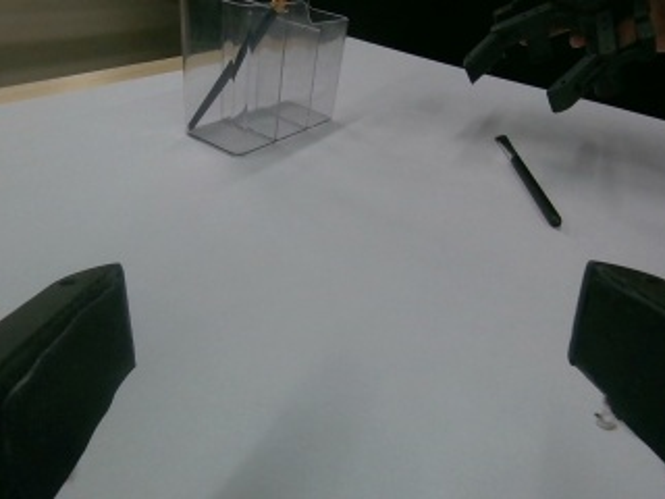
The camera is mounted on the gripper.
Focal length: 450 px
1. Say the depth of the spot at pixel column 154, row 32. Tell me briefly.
Maybe 168.5 cm.
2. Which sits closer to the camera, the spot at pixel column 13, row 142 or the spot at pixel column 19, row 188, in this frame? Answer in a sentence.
The spot at pixel column 19, row 188 is nearer the lens.
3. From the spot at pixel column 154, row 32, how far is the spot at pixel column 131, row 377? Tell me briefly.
About 186.0 cm, straight-line.
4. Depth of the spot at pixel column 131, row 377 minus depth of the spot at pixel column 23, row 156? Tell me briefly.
Roughly -11.4 cm.
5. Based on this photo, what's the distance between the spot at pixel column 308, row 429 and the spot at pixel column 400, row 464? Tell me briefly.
Approximately 3.3 cm.
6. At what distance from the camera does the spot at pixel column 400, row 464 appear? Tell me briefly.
15.6 cm.
